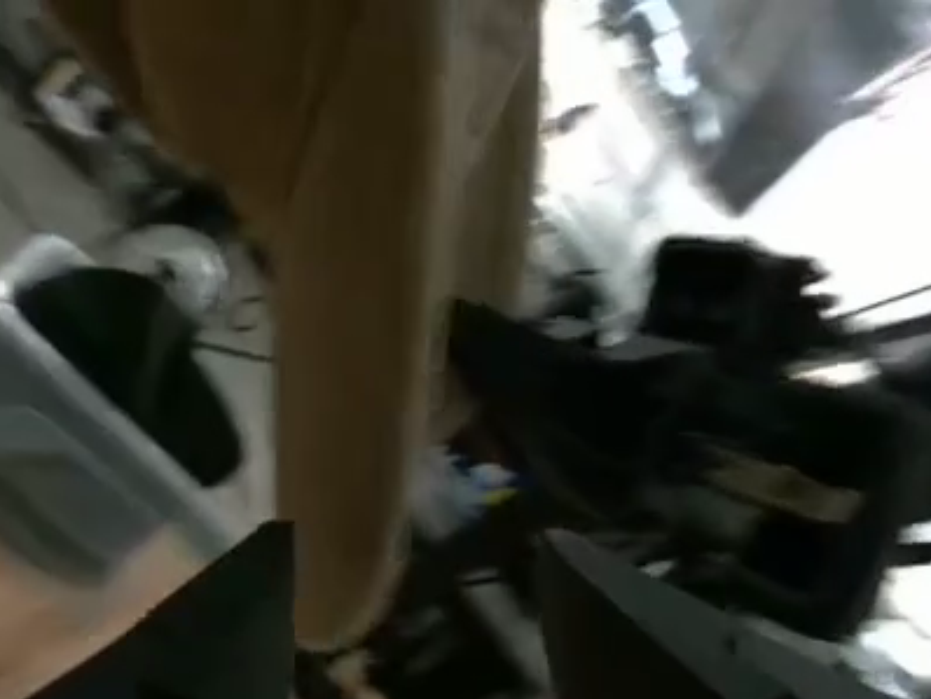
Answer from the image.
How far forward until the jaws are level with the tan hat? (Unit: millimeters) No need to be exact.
around 16 mm
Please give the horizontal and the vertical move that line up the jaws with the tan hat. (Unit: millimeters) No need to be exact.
left by 12 mm, up by 61 mm
